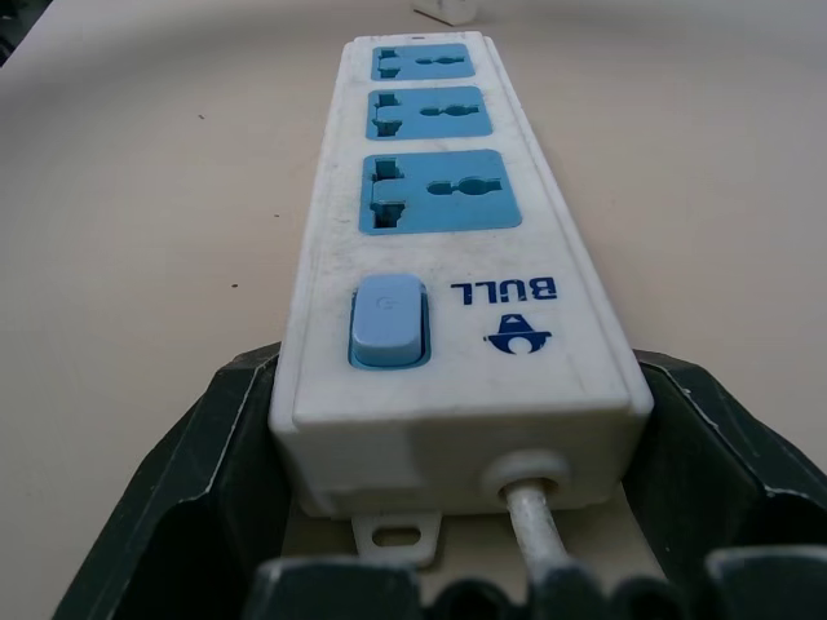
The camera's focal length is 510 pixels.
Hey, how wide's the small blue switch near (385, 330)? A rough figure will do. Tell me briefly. The span of the small blue switch near (385, 330) from edge to edge is 11 millimeters.
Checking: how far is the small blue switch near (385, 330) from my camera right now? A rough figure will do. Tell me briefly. Measured from the camera, the small blue switch near (385, 330) is 77 millimeters away.
